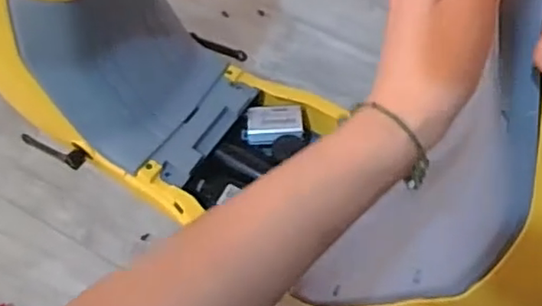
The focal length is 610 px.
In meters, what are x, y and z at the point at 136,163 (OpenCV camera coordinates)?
(-0.185, 0.014, 0.832)

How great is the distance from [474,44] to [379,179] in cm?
8.0

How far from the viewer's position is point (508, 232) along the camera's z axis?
0.426 meters

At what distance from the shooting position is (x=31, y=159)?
3.499 feet

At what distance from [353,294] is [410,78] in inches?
16.07

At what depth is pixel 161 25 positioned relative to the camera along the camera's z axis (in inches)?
31.73

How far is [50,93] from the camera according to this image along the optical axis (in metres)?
0.762

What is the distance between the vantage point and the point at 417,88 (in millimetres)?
303

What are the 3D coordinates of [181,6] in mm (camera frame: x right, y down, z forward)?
(-176, -284, 1174)

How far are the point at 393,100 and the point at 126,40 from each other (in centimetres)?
52.3

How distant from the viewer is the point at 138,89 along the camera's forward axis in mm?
795

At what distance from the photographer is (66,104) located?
776mm

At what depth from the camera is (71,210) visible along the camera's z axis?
3.473ft

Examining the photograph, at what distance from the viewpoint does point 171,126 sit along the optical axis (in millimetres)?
842

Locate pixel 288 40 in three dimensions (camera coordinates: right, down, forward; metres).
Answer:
(0.034, -0.223, 1.205)
